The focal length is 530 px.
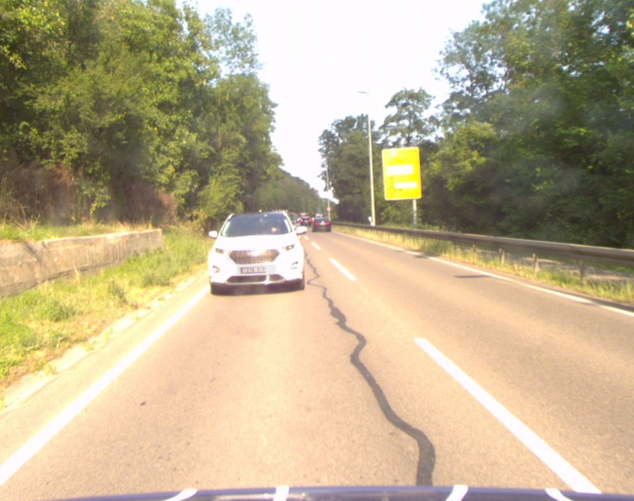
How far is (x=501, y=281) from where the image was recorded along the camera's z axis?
488 inches

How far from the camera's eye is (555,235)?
18411 mm

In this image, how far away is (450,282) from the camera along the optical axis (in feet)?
40.8

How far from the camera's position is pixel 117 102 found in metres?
15.5

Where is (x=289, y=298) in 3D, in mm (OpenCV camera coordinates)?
(-593, 935, 10460)

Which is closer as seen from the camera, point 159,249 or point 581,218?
point 581,218

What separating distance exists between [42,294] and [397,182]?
28.8 m

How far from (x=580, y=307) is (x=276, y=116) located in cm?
5232

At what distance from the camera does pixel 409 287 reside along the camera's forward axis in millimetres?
11677

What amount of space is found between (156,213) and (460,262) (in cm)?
1341

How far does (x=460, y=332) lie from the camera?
737cm

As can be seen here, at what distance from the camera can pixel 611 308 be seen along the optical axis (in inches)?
355

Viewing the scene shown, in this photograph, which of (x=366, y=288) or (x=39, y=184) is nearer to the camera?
(x=366, y=288)

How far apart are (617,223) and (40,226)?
16.8m

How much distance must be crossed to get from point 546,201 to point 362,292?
31.7ft

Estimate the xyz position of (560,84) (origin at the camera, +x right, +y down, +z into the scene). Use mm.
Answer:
(7988, -5518, 17709)

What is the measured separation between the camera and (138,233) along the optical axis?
17.8 metres

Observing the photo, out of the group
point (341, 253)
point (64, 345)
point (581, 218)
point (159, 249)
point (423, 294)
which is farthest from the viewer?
point (341, 253)

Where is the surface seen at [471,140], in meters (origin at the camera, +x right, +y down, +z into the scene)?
(7.72, -5.59, 26.92)

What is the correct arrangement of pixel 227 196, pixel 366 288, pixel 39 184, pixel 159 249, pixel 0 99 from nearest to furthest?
pixel 366 288, pixel 39 184, pixel 0 99, pixel 159 249, pixel 227 196

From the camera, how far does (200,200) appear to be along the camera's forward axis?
32.0 meters

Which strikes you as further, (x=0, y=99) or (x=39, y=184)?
(x=0, y=99)

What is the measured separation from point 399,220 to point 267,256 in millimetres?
45002
